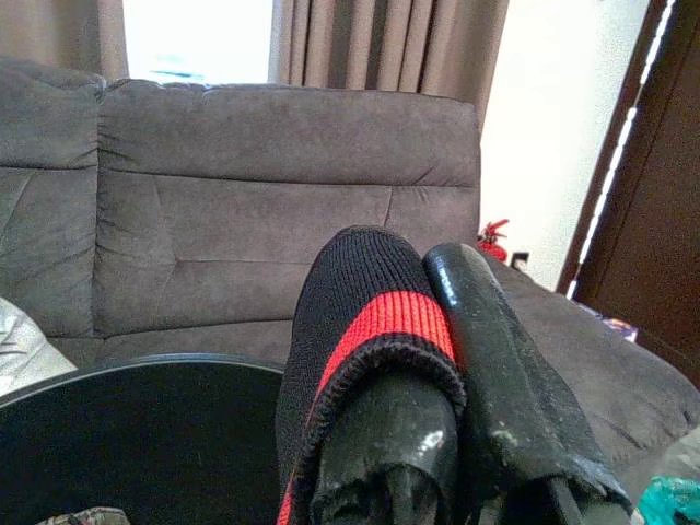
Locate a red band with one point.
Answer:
[377,317]

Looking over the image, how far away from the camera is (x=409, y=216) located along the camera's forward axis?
41.45 inches

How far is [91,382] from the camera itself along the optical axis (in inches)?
12.21

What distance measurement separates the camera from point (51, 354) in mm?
632

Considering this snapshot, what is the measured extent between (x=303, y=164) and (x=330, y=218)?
0.133 meters

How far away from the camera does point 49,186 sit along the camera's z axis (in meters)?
0.822

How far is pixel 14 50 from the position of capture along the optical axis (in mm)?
1002

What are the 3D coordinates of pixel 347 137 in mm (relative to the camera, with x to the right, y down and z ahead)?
(-8, -274, 1005)

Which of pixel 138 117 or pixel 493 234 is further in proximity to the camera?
pixel 493 234

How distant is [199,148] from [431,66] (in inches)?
27.94

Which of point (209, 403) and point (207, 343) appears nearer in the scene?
point (209, 403)

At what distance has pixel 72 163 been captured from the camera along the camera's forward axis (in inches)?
33.20

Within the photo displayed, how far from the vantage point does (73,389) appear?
0.302m

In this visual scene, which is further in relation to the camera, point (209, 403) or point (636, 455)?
point (636, 455)

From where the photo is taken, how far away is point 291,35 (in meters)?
1.120

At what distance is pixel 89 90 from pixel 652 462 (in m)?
1.276

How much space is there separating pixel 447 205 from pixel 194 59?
765 mm

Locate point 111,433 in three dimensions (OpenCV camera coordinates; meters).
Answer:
(-0.180, 0.133, 0.328)
